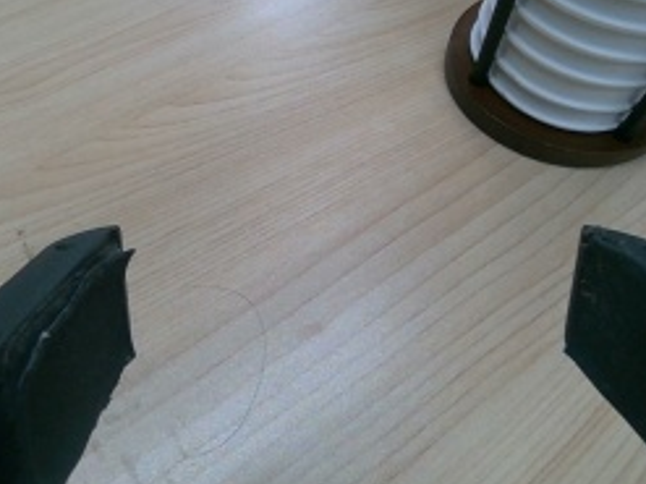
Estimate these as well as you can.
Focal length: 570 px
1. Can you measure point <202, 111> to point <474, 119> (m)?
0.120m.
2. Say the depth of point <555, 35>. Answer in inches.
8.2in.
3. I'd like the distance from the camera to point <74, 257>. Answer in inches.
3.2in.
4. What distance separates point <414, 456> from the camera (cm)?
18.2cm.
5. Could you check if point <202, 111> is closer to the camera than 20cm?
Nope.
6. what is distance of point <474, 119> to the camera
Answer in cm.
25.2cm.
